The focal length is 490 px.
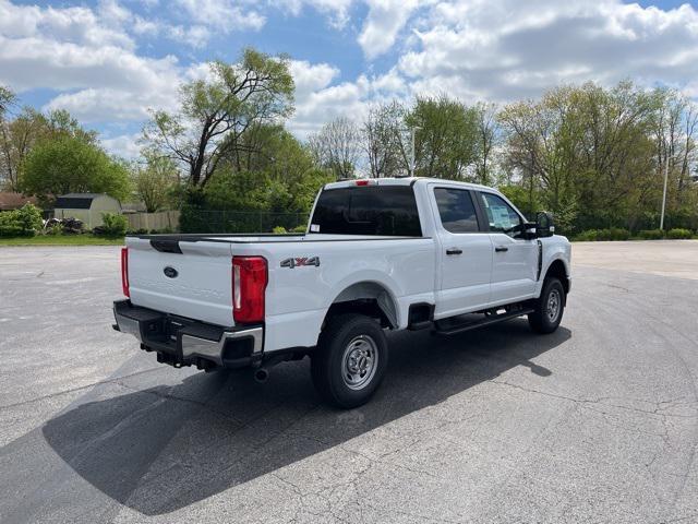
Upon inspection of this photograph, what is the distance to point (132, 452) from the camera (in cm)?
362

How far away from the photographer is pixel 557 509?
2.93m

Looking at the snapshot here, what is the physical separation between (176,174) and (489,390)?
161 ft

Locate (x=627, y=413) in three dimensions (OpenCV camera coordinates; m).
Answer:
(2.50, 1.35, 4.39)

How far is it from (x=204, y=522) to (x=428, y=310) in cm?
298

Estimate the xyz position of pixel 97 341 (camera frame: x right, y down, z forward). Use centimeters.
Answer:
(-352, 111, 686)

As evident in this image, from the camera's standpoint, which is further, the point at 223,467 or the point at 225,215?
the point at 225,215

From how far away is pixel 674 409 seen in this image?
4461 mm

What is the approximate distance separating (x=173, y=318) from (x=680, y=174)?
5358 cm

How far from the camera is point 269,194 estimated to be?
3619 cm

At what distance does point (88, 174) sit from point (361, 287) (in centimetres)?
5882

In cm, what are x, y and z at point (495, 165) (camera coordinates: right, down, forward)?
(1447, -952, 4834)

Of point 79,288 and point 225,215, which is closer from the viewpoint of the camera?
point 79,288

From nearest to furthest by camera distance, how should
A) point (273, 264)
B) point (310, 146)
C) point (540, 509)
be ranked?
1. point (540, 509)
2. point (273, 264)
3. point (310, 146)

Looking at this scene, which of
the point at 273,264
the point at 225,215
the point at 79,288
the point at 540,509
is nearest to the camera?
the point at 540,509

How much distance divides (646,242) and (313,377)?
3904 cm

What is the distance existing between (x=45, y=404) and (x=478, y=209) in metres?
4.98

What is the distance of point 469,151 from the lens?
4481cm

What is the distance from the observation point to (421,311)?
504 cm

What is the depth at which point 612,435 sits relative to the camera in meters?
3.93

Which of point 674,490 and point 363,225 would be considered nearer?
point 674,490

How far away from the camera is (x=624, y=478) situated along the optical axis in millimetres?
3275

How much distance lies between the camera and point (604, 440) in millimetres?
3830
